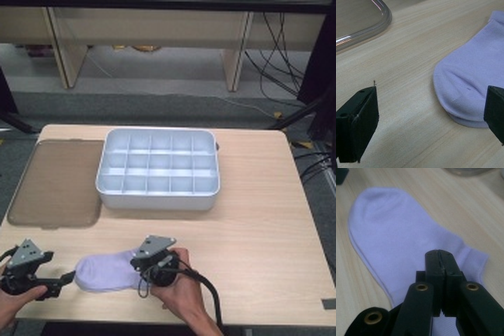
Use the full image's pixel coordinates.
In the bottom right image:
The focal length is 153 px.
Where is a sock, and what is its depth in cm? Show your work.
Location: (394, 228)
Edge pixels: (383, 288), (435, 221)
Apparent span = √((435 − 383)² + (288 − 221)²) = 85 px
Physical span ≈ 9.2 cm
Depth = focal length × physical span ÷ apparent span = 153 × 9.2 ÷ 85 = 16.6 cm
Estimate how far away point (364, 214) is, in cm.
17.4
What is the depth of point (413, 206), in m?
0.19
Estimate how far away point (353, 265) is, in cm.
14.8
